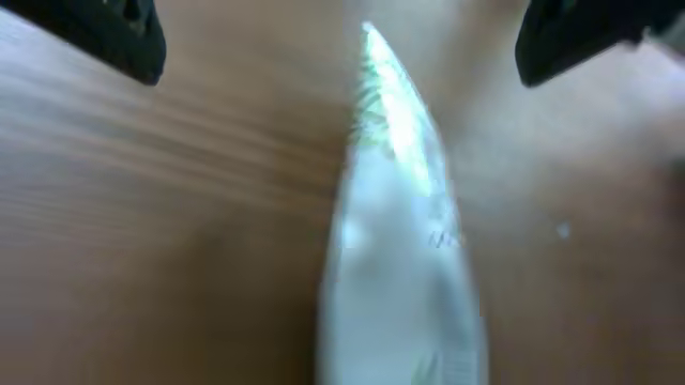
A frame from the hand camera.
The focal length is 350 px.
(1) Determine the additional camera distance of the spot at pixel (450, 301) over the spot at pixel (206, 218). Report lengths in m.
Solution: 0.035
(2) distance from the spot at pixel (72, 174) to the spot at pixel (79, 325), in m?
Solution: 0.051
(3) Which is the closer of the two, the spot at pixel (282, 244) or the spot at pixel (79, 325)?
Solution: spot at pixel (79, 325)
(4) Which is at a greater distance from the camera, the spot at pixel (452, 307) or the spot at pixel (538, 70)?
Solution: spot at pixel (452, 307)
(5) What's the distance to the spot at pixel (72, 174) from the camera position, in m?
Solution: 0.120
